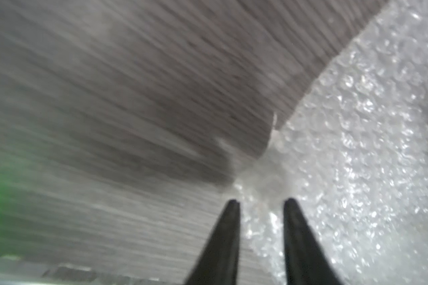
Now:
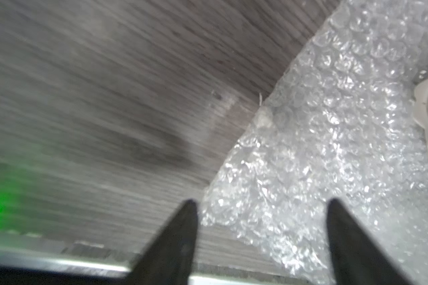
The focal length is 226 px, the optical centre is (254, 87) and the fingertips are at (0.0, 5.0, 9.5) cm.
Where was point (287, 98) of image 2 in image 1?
[307, 121]
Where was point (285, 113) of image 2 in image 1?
[304, 138]
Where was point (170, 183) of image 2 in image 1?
[170, 204]
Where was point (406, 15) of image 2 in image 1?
out of view
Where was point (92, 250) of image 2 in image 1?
[77, 273]
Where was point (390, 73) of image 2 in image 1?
[411, 97]
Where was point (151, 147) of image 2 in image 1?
[152, 165]
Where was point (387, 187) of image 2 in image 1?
[393, 212]
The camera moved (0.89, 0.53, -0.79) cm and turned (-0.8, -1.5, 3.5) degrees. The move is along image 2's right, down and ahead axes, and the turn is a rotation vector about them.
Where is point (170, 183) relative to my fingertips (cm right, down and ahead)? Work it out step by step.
Match in image 1: (170, 204)
Lens distortion: small
Without the rotation = (170, 204) rotated by (0.8, 1.5, -3.5) degrees = (184, 204)
Disparity in y = 204 - 183 = 21 px
Pixels from centre = 204 - 87 = 117 px
Depth = (focal length · move down - pixels from centre · move ahead) / disparity = (226 · 0.53 - 117 · (-0.79)) / 21 = (119.78 - (-92.43)) / 21 = 212.21 / 21 = 10.1 cm
Right of the camera ≈ -3.8 cm
Down from the camera ≈ 4.0 cm
From the fingertips = (right, down, depth) - fingertips = (-3.8, 4.0, 10.1) - (0.0, 5.0, 9.5) = (-3.8, -1.0, 0.6) cm
If I closed now, would that point be between the fingertips? maybe
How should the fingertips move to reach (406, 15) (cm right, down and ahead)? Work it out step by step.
Match in image 1: out of view, so can't triangulate
Estimated depth ≈ 10.3 cm
Right of the camera ≈ 6.9 cm
Down from the camera ≈ -3.1 cm
From the fingertips = (right, down, depth) - fingertips = (6.9, -3.1, 10.3) - (0.0, 5.0, 9.5) = (6.9, -8.1, 0.8) cm
If I closed now, would that point be between the fingertips? no
